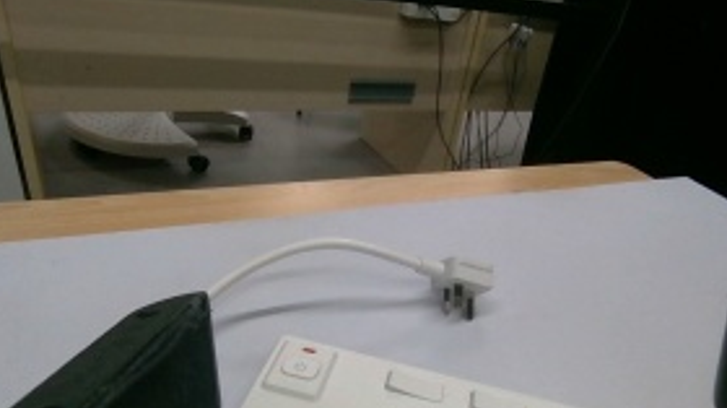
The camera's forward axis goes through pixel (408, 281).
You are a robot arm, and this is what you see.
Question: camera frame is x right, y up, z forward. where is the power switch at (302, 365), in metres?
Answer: (-0.054, -0.043, 0.286)

